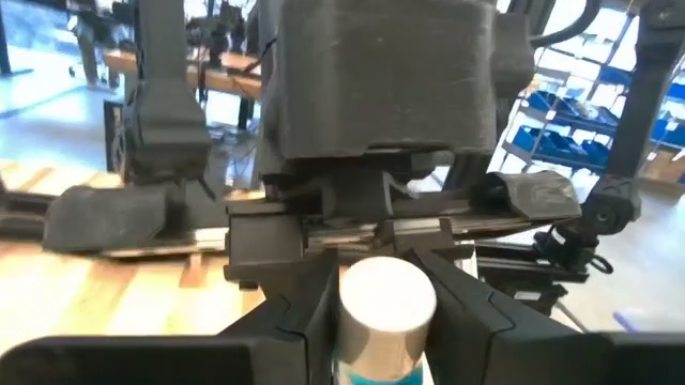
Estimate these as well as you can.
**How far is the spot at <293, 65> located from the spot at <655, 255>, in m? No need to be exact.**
4.00

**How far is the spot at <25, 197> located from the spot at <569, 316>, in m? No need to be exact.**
2.32

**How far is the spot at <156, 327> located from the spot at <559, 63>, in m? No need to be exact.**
4.46

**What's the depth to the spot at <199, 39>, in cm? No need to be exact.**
150

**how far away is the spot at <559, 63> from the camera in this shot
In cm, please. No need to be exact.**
369

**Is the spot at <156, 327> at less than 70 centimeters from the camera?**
yes

